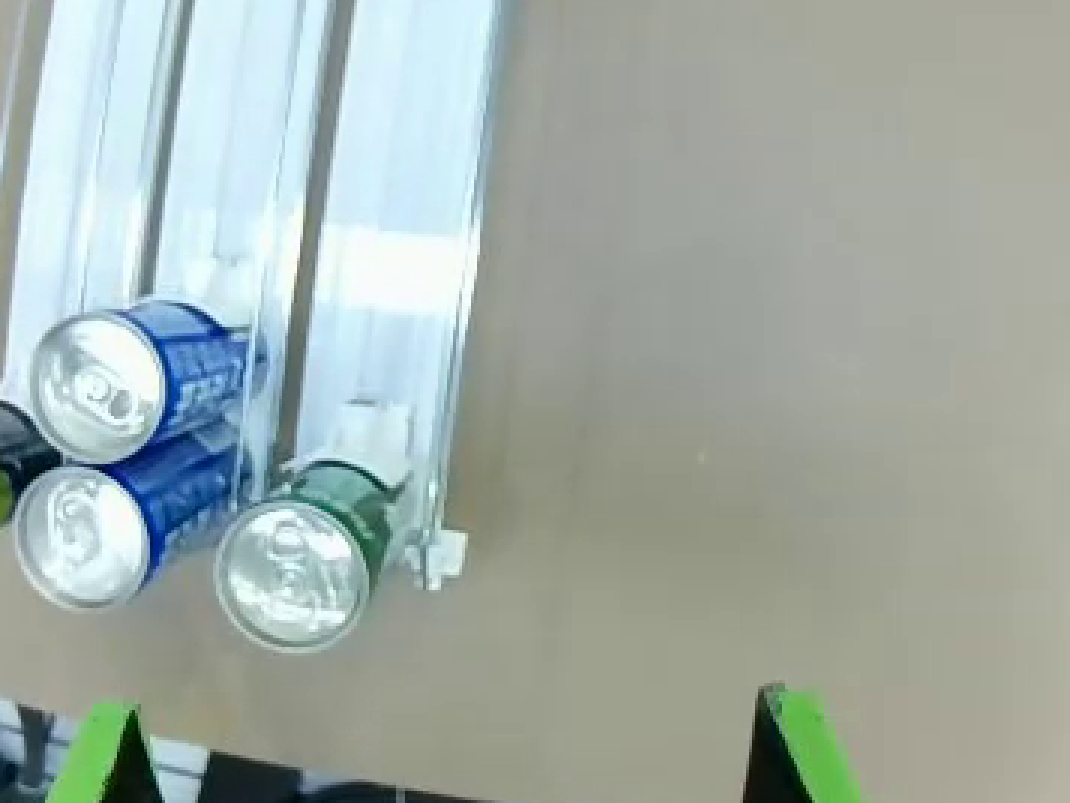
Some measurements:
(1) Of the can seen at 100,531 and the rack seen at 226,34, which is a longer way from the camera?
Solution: The rack
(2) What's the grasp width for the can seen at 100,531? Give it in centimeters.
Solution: Approx. 4.1 cm
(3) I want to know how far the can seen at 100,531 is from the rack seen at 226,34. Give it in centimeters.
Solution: Approx. 23.8 cm
